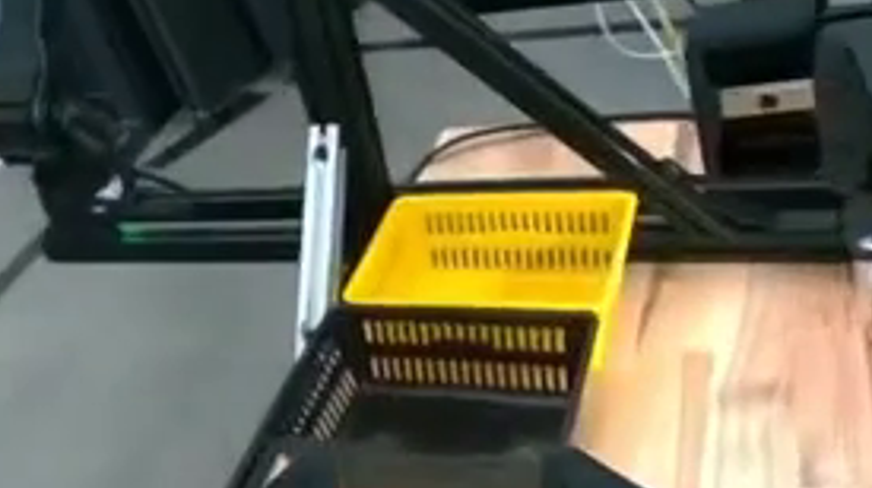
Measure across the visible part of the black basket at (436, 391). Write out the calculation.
Real size ≈ 16.4 cm
Edges: (277, 403), (575, 413)
Apparent size = √((575 - 277)² + (413 - 403)²) = 298 px
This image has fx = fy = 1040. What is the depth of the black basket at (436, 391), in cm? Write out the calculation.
Depth = focal length · real size / apparent size = 1040 · 16.4 / 298 = 57.2 cm
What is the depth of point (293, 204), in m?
0.798
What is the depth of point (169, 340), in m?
2.332
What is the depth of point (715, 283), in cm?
63.3
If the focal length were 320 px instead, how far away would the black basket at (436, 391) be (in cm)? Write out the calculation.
Depth = focal length · real size / apparent size = 320 · 16.4 / 298 = 17.6 cm
